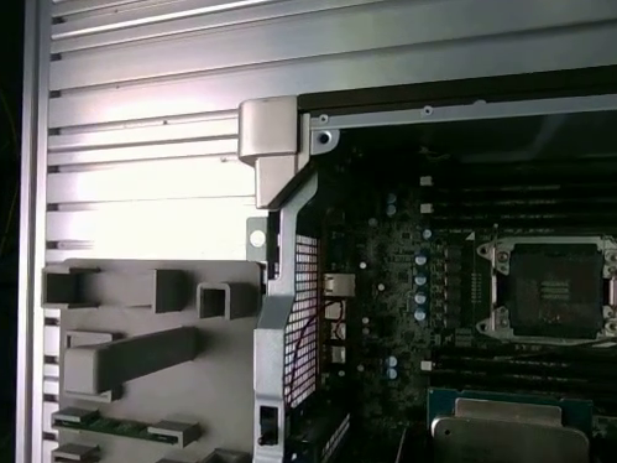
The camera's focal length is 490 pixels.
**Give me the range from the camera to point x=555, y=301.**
32.1 centimeters

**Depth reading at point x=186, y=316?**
41.3 centimeters

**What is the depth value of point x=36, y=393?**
45.8 centimeters

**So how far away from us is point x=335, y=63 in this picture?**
39.7 centimeters

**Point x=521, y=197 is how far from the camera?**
33.3 centimeters

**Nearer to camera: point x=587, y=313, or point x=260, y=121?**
point x=260, y=121

